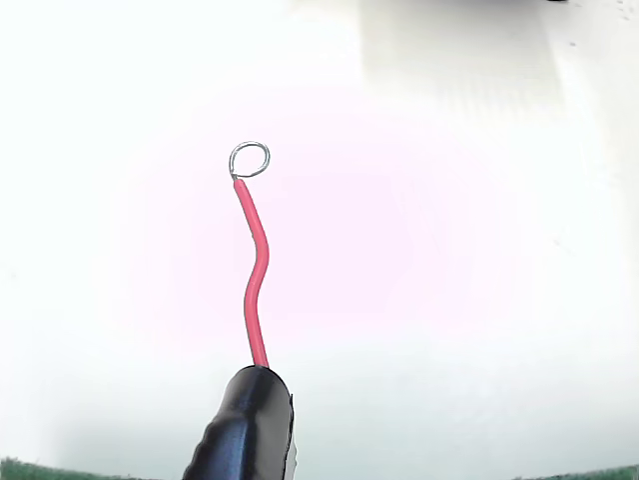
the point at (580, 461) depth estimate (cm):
22.5
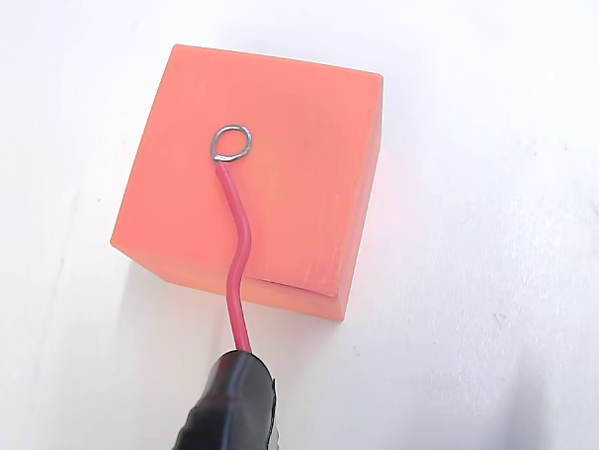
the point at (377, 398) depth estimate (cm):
16.4
